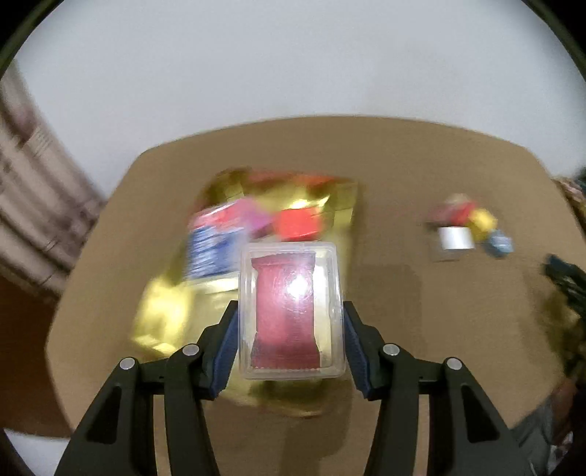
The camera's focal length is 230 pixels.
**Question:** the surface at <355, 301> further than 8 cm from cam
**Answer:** yes

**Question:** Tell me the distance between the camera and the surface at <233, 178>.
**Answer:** 24.0 cm

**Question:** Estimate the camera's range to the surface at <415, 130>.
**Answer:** 30.6 cm

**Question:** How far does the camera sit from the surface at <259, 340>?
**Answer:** 10.8 cm

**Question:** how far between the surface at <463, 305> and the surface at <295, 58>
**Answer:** 43.5 cm

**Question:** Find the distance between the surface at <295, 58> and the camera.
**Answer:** 28.8 cm

